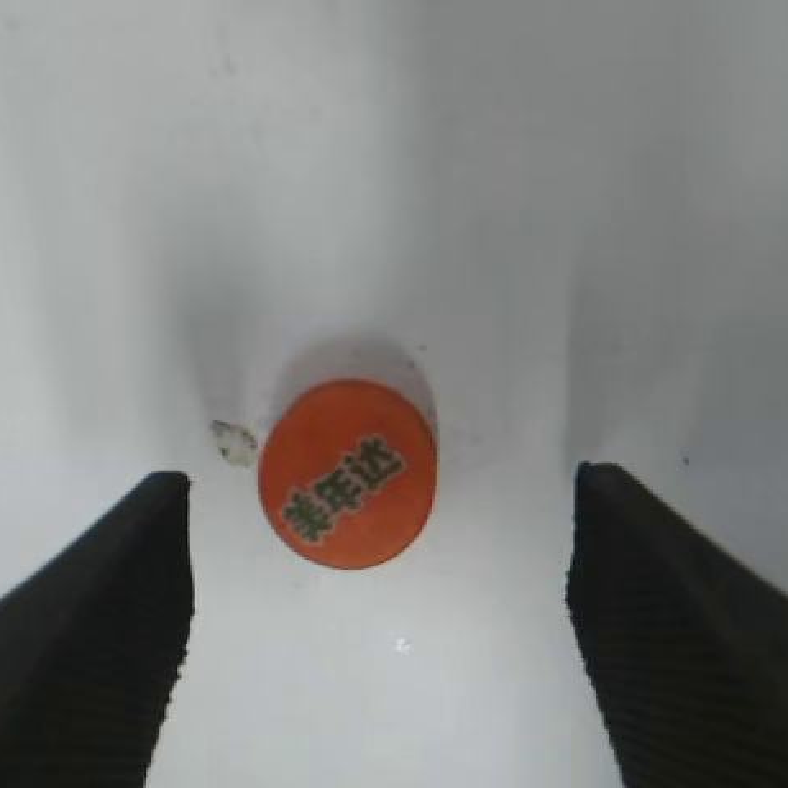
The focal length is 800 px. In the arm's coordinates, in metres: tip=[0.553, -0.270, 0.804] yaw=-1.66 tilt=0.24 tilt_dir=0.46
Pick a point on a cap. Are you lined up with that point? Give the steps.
Cap: at (350, 473)
Spot straight below the gripper: (387, 516)
Gap right in the picture ≈ -0.006 m
Gap up in the picture ≈ 0.008 m
Picture right, in the arm's axes = (cos(yaw), sin(yaw)) = (cos(-1.66), sin(-1.66)) = (-0.089, -0.996)
Picture up, in the arm's axes = (-sin(yaw), cos(yaw)) = (0.996, -0.089)
Move = gap right * picture right + gap up * picture up = -0.006 * (-0.089, -0.996) + 0.008 * (0.996, -0.089) = (0.009, 0.005) m
Goal = tip + move = (0.553, -0.270) + (0.009, 0.005) = (0.562, -0.265) m
Distance to move = sqrt(0.009^2 + 0.005^2) = 0.010 m
Lined up (within 0.02 m)? 0.010 < 0.02, so yes
